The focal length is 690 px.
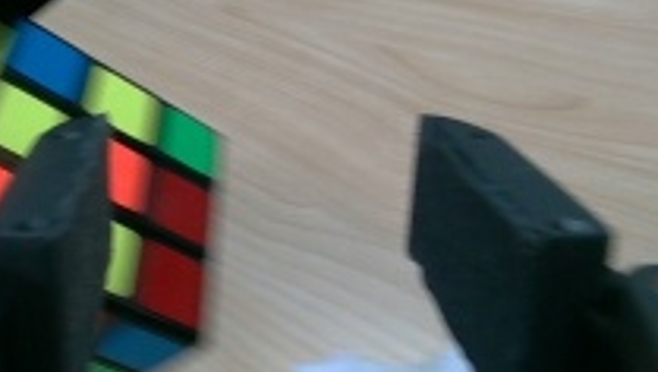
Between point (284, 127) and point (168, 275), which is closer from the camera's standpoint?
point (168, 275)

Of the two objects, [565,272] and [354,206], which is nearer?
[565,272]

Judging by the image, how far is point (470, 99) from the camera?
304 millimetres

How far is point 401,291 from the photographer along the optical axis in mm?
252

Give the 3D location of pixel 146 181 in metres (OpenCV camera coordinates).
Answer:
(-0.038, -0.001, 0.139)

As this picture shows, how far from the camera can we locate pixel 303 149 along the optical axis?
1.017 feet

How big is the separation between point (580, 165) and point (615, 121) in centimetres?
2.4

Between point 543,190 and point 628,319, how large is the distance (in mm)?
16

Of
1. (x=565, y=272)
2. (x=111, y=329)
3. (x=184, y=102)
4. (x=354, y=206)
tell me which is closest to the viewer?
(x=565, y=272)

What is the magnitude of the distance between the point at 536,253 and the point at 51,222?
0.05 m

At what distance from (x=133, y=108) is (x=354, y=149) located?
0.16m

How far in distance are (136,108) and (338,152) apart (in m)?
0.16

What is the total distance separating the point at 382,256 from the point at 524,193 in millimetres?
184

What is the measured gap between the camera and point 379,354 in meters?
0.24

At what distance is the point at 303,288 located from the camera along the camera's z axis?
0.26 meters

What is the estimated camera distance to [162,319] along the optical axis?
4.94 inches

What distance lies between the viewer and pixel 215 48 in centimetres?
38.1

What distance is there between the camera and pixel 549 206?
7.9 centimetres

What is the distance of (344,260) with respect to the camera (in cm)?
26.6

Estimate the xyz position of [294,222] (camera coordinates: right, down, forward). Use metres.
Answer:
(-0.015, 0.014, 0.284)

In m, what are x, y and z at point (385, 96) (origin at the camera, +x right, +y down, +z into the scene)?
(0.025, -0.041, 0.319)

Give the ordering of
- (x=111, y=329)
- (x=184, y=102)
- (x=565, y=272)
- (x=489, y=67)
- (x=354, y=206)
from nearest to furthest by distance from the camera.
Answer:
(x=565, y=272)
(x=111, y=329)
(x=354, y=206)
(x=489, y=67)
(x=184, y=102)
